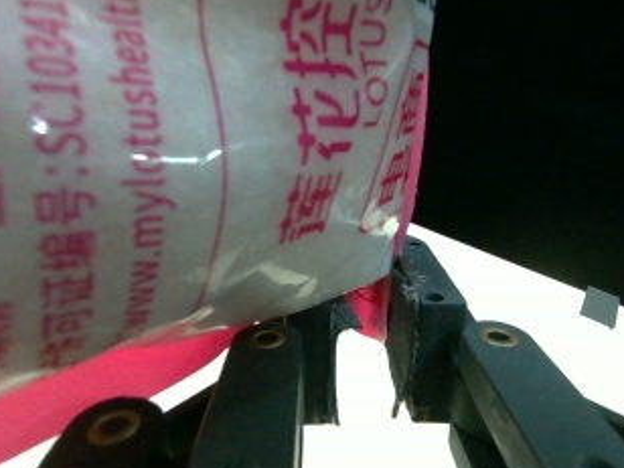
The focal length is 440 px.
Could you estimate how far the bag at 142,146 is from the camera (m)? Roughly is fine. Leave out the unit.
0.05

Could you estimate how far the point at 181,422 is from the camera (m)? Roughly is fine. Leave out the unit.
0.06

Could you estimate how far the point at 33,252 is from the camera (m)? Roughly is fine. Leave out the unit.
0.05

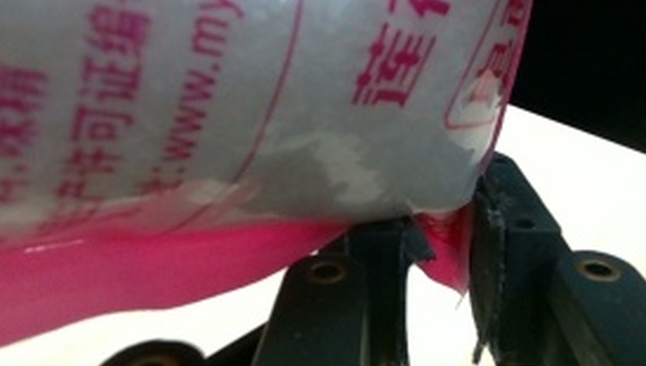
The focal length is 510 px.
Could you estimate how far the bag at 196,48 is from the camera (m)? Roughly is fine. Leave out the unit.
0.05

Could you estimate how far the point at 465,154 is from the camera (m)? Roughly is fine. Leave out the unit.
0.08

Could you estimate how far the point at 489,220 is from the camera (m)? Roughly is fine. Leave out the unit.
0.08

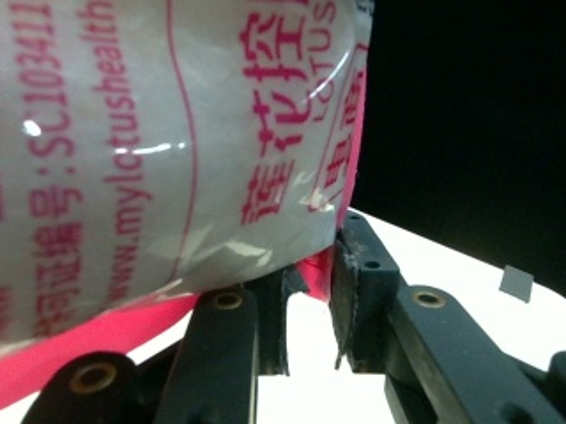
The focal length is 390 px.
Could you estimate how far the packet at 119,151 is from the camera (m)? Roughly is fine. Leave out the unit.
0.05

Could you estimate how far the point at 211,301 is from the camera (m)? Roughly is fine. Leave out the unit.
0.07

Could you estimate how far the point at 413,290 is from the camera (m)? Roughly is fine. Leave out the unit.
0.07

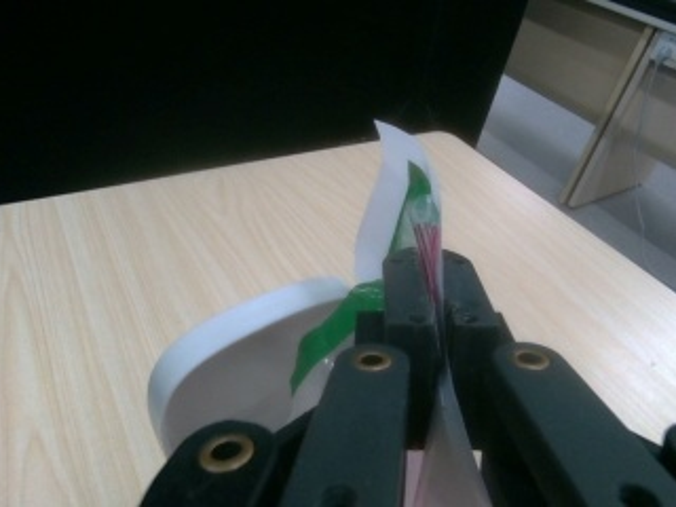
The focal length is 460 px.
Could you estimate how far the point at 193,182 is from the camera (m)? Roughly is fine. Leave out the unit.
0.49

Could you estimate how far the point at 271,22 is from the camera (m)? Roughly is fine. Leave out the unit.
0.72

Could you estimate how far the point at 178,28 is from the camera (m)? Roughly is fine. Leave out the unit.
0.65

